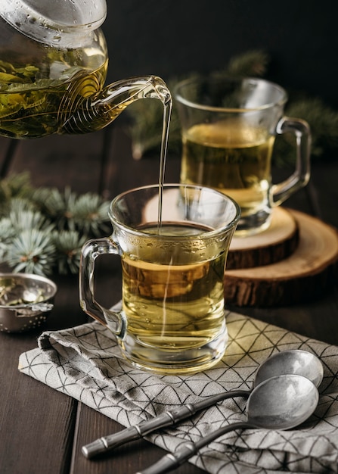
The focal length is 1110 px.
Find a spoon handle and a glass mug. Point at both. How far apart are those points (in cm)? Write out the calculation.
Spoon handle: at (156, 423), depth ~ 59.9 cm
Glass mug: at (165, 276), depth ~ 63.8 cm
Difference in the image plane ~ 7.8 cm
Depth difference = 63.8 - 59.9 = 3.9 cm
Total distance = sqrt(difference in the image plane**2 + depth difference**2) = sqrt(7.8**2 + 3.9**2) = 8.7 cm
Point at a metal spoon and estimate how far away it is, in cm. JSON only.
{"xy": [186, 410], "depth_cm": 60.9}
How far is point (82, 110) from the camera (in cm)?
63.3
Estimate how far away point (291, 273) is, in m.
0.772
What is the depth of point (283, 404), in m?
0.614
